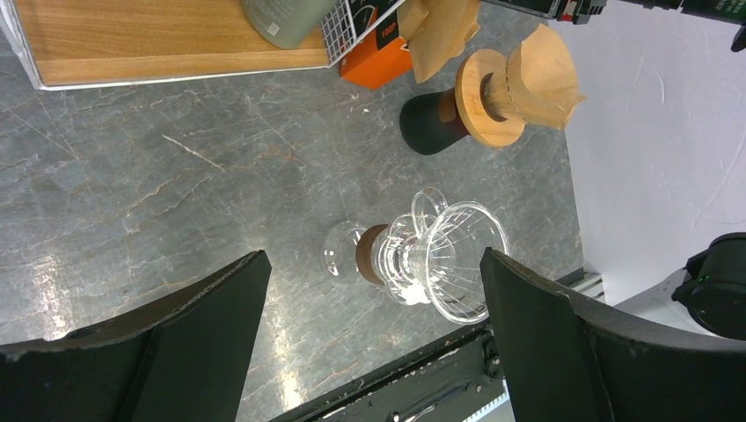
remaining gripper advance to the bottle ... 327 mm.
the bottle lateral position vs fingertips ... Left: 94 mm.
